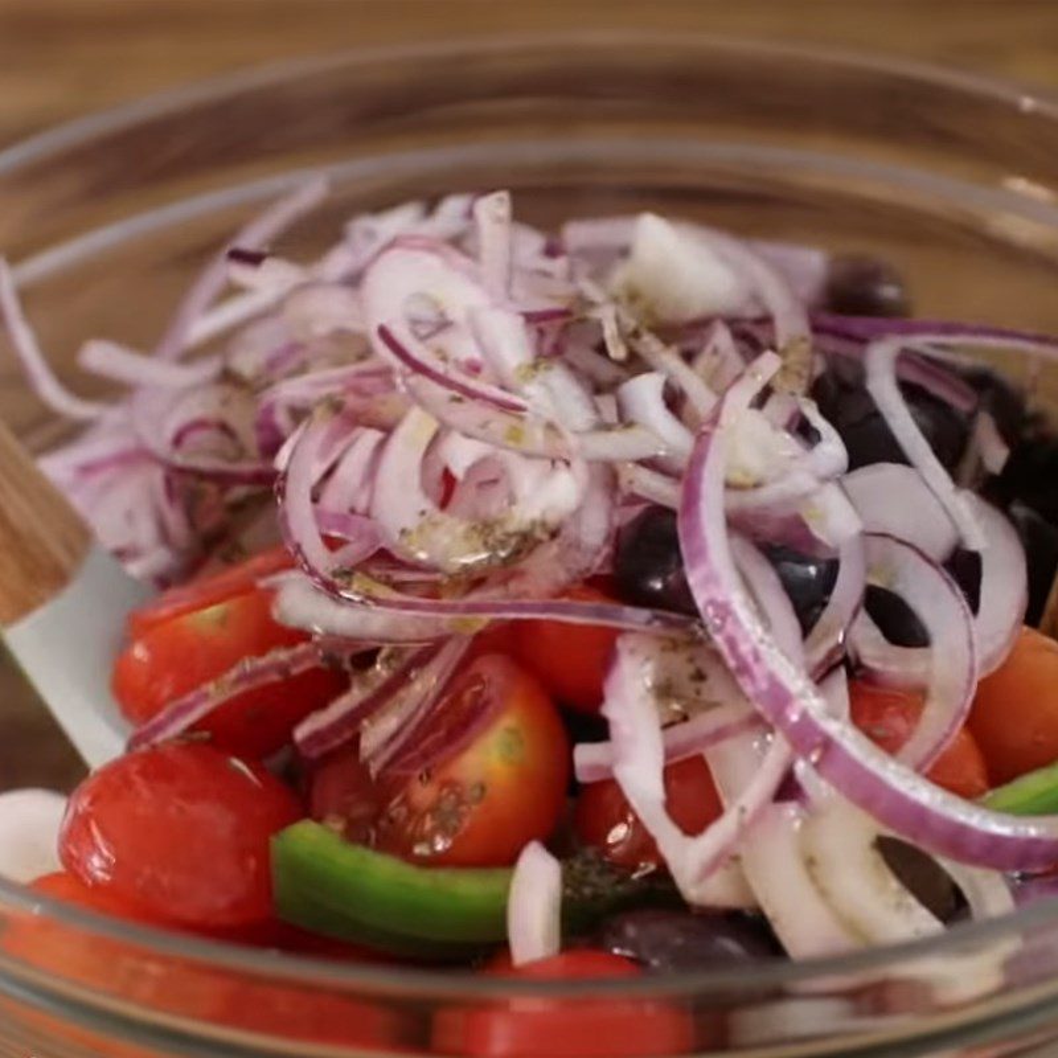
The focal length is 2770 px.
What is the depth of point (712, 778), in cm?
34.1
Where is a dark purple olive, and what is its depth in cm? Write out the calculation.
Location: (688, 939)
Edge pixels: (595, 935), (778, 942)
Size in the image = sqrt((778 - 595)^2 + (942 - 935)^2) = 183 px
Physical size: about 2.2 cm
Depth = focal length * physical size / size in the image = 2770 * 2.2 / 183 = 33.3 cm
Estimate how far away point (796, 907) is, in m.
0.325
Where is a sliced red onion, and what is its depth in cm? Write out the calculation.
Location: (652, 765)
Edge pixels: (615, 648), (713, 894)
Size in the image = sqrt((713 - 615)^2 + (894 - 648)^2) = 265 px
Physical size: about 3.2 cm
Depth = focal length * physical size / size in the image = 2770 * 3.2 / 265 = 33.4 cm
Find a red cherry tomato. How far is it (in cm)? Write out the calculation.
Location: (179, 833)
Edge pixels: (65, 820), (266, 844)
Size in the image = sqrt((266 - 65)^2 + (844 - 820)^2) = 202 px
Physical size: about 2.5 cm
Depth = focal length * physical size / size in the image = 2770 * 2.5 / 202 = 34.3 cm
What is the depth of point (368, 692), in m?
0.362
